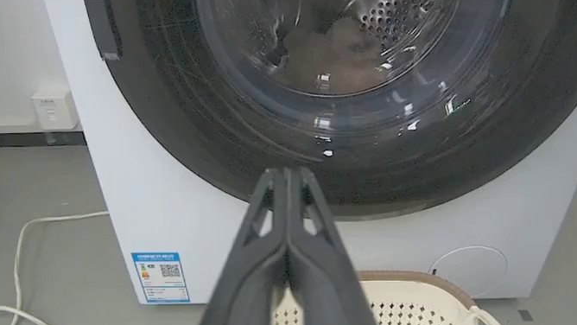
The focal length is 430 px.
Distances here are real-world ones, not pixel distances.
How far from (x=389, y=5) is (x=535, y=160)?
0.262 meters

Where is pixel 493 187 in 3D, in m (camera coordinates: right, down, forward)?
(0.262, 0.033, 0.534)

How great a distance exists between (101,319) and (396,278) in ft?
1.564

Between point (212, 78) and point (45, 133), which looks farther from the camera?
point (45, 133)

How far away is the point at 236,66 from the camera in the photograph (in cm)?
47.4

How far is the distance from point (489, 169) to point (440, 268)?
212 millimetres

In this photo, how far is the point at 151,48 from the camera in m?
0.419

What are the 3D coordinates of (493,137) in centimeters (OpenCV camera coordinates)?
(21.9, -2.6, 44.4)

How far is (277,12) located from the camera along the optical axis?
0.460 metres

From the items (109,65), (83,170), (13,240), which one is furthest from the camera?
(83,170)

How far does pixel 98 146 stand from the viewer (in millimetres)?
509

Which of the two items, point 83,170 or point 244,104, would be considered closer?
point 244,104

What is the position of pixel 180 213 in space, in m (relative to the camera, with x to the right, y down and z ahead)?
(-0.142, 0.069, 0.565)

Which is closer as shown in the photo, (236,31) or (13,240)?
(236,31)

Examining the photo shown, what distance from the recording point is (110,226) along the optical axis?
2.883 feet

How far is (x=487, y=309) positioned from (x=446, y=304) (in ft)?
0.665

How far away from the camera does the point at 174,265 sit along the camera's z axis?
62.0 centimetres

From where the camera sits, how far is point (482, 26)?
441 mm

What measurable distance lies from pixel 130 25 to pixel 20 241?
0.664 meters

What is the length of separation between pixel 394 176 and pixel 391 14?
0.589 ft

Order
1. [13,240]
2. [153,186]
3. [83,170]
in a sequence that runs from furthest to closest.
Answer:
[83,170], [13,240], [153,186]

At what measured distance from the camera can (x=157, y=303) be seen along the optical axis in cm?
67.1

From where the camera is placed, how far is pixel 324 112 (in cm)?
50.5
